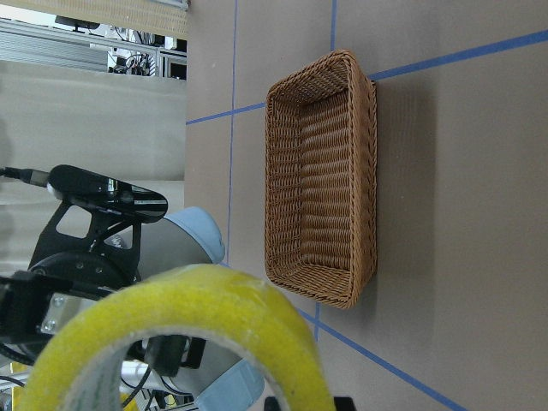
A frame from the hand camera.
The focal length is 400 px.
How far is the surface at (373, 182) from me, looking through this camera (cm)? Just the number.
55
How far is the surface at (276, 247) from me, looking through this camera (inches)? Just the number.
27
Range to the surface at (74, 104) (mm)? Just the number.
1682
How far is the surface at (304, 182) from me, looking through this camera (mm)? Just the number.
696
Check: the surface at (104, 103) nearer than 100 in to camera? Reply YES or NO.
YES
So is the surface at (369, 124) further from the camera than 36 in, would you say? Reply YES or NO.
NO
